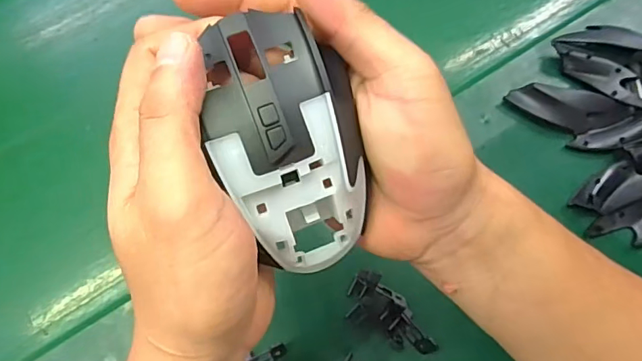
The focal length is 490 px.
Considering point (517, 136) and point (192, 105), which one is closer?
point (192, 105)

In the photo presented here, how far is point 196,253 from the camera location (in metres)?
0.168

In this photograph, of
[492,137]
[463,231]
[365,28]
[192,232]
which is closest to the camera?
[192,232]

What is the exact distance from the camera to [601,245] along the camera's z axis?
41.5cm

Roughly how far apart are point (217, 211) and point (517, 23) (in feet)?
1.332

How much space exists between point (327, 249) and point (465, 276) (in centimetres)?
7.4

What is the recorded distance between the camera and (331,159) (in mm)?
197

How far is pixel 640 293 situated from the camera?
0.930ft

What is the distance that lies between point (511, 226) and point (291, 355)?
0.697ft

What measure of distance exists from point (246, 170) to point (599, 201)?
345mm

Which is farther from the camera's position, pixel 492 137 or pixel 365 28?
pixel 492 137

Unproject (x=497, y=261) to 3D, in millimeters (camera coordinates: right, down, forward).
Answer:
(83, 38, 243)

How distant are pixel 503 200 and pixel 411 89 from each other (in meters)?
0.076

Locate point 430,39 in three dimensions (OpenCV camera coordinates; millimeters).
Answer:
(104, -137, 466)

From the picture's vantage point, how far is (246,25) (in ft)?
0.626

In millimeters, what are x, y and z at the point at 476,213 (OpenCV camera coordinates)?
(69, 14, 228)

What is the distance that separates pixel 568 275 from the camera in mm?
252

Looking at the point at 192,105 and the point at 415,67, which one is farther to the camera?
the point at 415,67

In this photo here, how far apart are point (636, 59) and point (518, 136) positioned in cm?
13.1

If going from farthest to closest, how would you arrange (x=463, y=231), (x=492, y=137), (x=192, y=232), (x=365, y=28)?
(x=492, y=137)
(x=463, y=231)
(x=365, y=28)
(x=192, y=232)

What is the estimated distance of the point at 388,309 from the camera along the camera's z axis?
1.264ft

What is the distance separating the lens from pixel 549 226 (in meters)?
0.252

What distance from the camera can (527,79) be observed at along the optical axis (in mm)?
459
